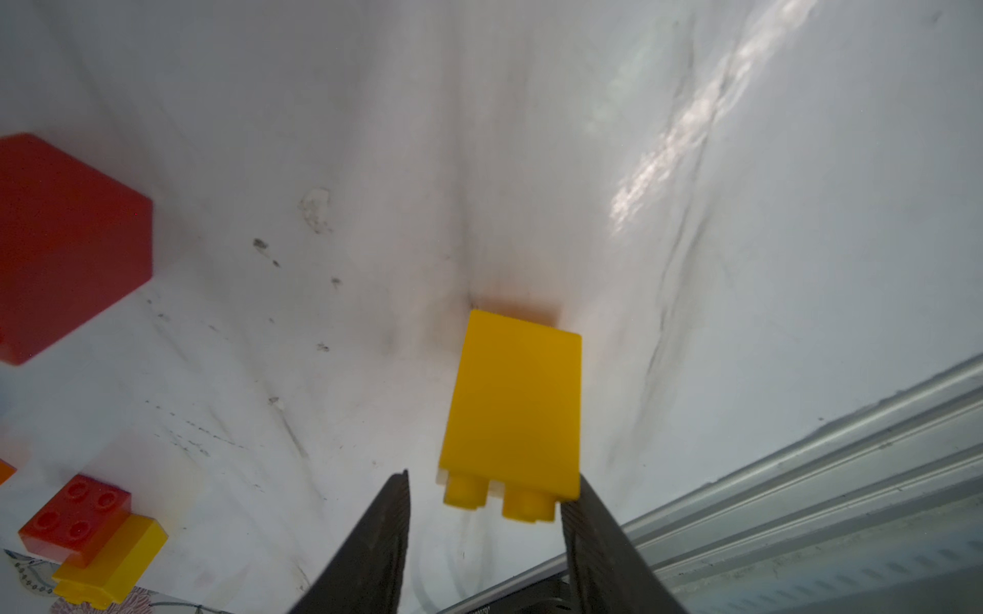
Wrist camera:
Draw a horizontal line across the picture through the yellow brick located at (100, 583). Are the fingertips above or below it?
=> above
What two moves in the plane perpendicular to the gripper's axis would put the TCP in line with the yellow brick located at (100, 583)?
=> 24.8 centimeters left / 16.4 centimeters down
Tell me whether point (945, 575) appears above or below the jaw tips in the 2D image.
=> below
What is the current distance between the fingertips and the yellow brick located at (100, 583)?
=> 30.3 centimeters
